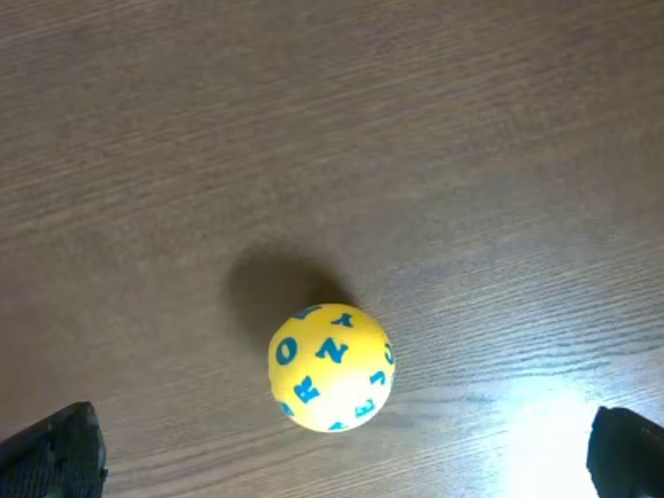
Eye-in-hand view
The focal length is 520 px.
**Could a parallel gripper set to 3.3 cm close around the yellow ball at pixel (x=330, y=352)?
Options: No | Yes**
No

